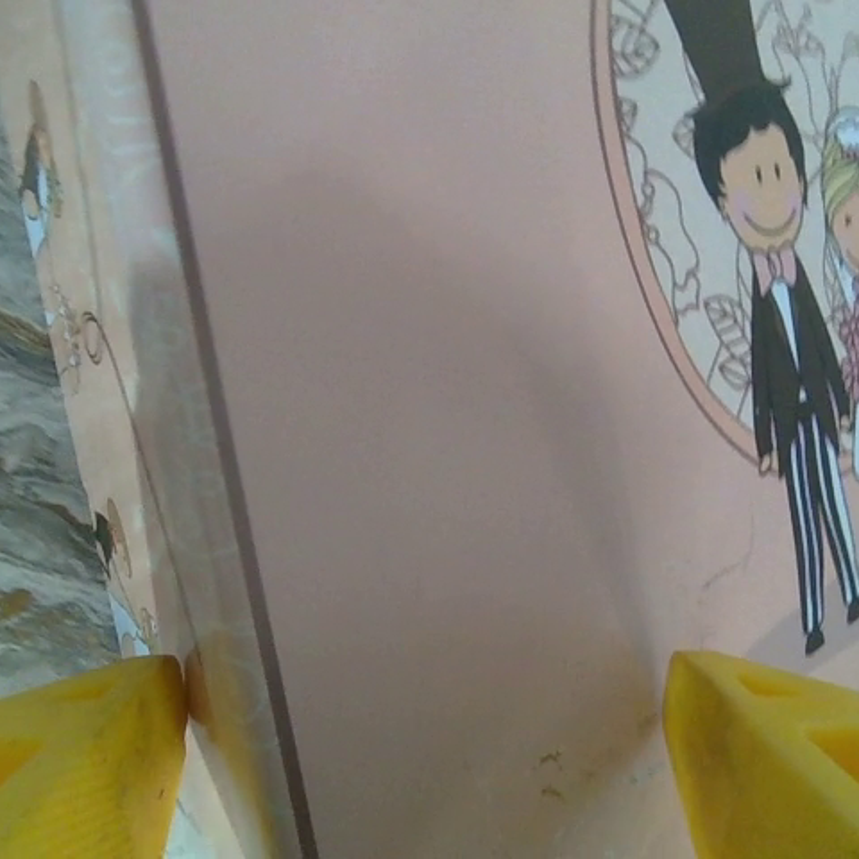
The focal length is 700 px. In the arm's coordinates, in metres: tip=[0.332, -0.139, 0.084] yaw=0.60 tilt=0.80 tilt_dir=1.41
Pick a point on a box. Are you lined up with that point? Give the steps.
Box: pixel (441, 412)
Going straight down, the gripper lands at: (423, 694)
Error right in the picture ≈ -0.007 m (as if seen from straight overhead; perspective puts the point's pixel right of the landing spot)
Error up in the picture ≈ 0.035 m
Picture right, in the arm's axes = (cos(yaw), sin(yaw)) = (cos(0.60), sin(0.60)) = (0.825, 0.565)
Picture up, in the arm's axes = (-sin(yaw), cos(yaw)) = (-0.565, 0.825)
Move = error right · picture right + error up · picture up = -0.007 · (0.825, 0.565) + 0.035 · (-0.565, 0.825) = (-0.026, 0.025) m
New position = tip + move = (0.332, -0.139) + (-0.026, 0.025) = (0.306, -0.114) m
Distance to move = √((-0.026)² + 0.025²) = 0.036 m
Lined up (within 0.02 m)? 0.036 ≥ 0.02, so no
